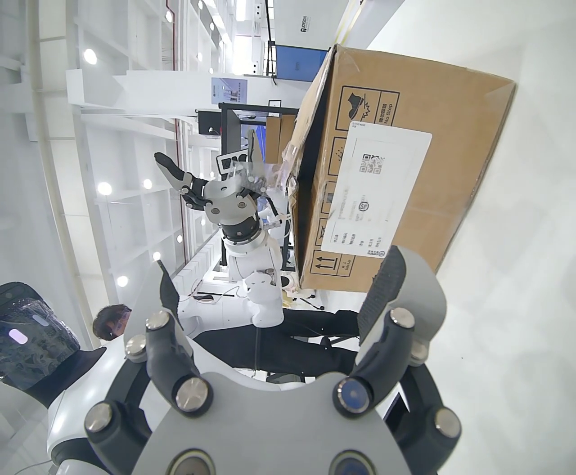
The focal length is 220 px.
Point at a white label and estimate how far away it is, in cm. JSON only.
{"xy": [378, 193], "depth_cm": 22.3}
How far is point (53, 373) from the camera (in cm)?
38.6
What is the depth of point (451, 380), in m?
0.233
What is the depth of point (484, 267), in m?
0.201
